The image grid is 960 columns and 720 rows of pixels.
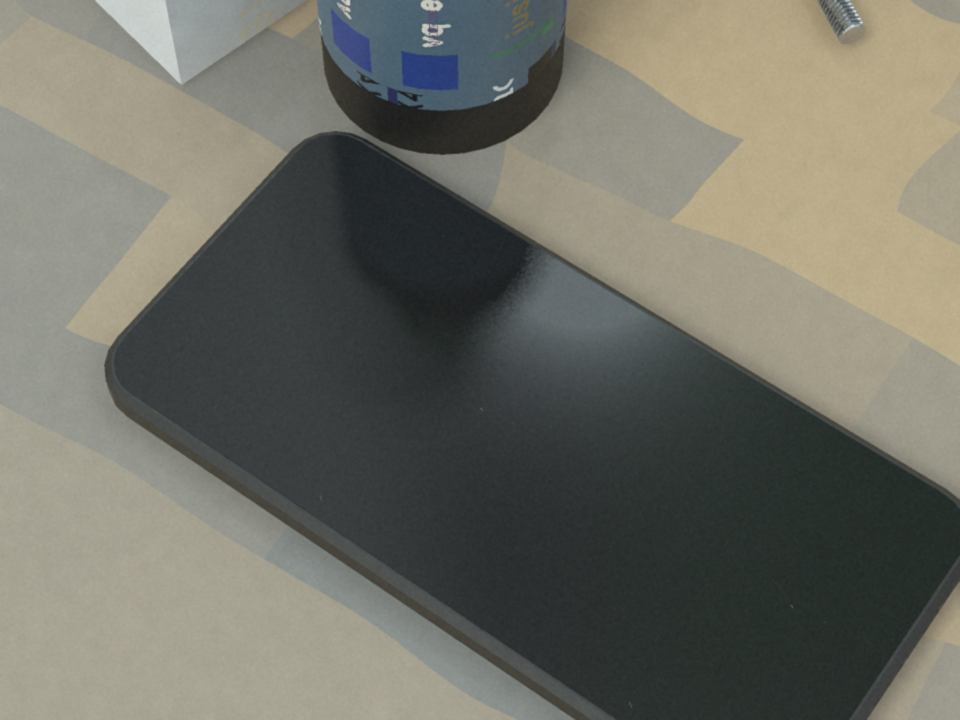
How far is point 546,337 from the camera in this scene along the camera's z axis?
0.41 metres

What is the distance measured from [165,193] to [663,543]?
0.406 feet

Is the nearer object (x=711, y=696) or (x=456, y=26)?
(x=711, y=696)

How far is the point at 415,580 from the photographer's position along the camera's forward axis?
0.38 m

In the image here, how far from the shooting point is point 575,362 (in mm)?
403

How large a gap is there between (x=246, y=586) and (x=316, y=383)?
0.130 ft

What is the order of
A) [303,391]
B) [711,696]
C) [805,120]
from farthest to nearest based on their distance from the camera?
1. [805,120]
2. [303,391]
3. [711,696]

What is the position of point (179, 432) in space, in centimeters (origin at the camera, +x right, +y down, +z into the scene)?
(-5.4, 1.3, 39.6)

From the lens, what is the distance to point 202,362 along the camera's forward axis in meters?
0.40

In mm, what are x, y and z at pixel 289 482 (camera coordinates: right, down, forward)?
(-34, 22, 391)

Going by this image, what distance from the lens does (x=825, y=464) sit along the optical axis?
0.39 meters

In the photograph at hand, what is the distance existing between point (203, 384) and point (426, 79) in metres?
0.07

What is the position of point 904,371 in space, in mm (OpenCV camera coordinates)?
(80, 2, 412)

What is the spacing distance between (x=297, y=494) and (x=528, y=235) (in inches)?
2.91

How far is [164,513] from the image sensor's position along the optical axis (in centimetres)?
39.7

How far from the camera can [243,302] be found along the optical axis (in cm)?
40.9

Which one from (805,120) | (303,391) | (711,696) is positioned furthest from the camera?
(805,120)

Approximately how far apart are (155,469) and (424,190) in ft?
0.25

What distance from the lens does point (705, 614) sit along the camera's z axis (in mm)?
378

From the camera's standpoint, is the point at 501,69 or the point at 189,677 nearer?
the point at 189,677

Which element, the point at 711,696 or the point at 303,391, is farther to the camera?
the point at 303,391

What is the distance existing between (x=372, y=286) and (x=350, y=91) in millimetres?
44

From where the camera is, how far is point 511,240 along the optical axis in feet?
1.36
